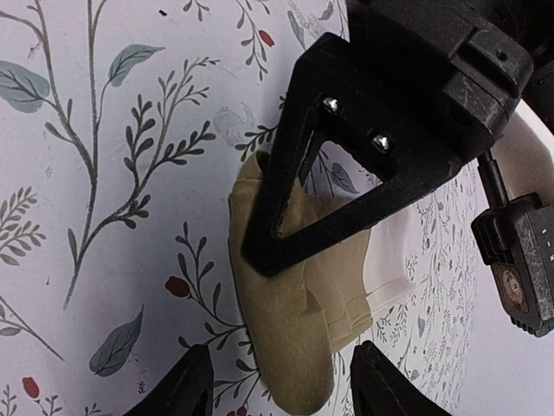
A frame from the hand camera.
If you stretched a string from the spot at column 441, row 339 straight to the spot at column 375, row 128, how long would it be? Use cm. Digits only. 37.0
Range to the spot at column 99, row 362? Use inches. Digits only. 3.2
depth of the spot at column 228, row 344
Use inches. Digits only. 4.7
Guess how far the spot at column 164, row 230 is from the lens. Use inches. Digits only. 4.1
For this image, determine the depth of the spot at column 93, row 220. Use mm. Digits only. 86
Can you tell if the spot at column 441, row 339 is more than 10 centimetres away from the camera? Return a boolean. True
